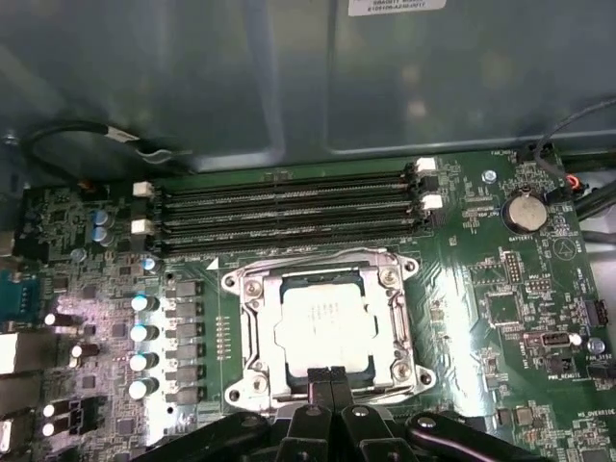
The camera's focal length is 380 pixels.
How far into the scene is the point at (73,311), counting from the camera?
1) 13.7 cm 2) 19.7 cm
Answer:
2) 19.7 cm
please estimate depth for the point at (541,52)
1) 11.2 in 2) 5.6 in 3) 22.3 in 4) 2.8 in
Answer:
2) 5.6 in
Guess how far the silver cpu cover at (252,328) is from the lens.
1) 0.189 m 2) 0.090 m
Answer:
1) 0.189 m
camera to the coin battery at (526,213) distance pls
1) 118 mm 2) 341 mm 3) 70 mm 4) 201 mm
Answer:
4) 201 mm
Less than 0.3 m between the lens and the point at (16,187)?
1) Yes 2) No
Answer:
1) Yes
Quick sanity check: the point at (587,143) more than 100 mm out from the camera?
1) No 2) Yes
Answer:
2) Yes
